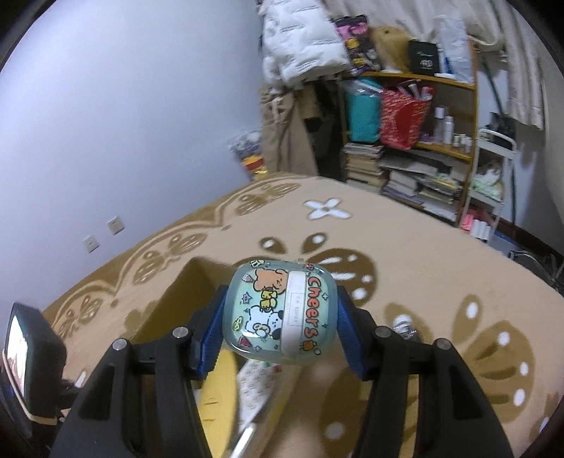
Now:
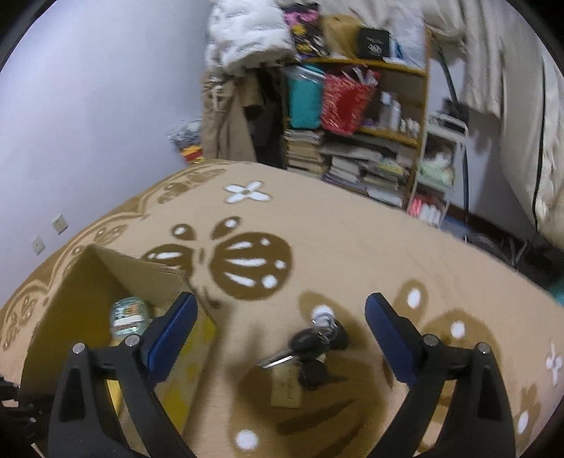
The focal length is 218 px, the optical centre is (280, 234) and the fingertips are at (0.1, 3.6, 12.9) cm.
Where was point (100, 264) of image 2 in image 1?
[204, 276]
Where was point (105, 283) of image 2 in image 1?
[205, 293]
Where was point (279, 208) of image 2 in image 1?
[359, 225]
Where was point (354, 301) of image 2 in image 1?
[428, 312]
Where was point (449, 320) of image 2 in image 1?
[497, 331]
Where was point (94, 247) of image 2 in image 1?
[198, 260]
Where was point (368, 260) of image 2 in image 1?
[437, 276]
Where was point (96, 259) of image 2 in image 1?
[201, 272]
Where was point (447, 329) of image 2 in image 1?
[495, 338]
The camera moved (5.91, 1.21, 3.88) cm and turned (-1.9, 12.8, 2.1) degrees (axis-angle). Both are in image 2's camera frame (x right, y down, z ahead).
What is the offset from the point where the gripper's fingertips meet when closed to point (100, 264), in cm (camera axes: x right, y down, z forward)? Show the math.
Match in image 1: (204, 276)
Lens distortion: too large to triangulate
Depth by eye: about 18.1 cm
Right of the camera: about -20.2 cm
Down from the camera: about 3.4 cm
Offset = (right, down, depth) - fingertips = (-20.2, 3.4, 18.1) - (0.1, 3.6, 12.9) = (-20.3, -0.2, 5.2) cm
Between the fingers? no
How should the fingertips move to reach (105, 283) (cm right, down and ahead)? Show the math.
Match in image 1: (205, 293)
Lens distortion: too large to triangulate
Depth by eye: about 18.8 cm
Right of the camera: about -20.4 cm
Down from the camera: about 5.7 cm
Offset = (right, down, depth) - fingertips = (-20.4, 5.7, 18.8) - (0.1, 3.6, 12.9) = (-20.5, 2.1, 5.9) cm
Between the fingers? no
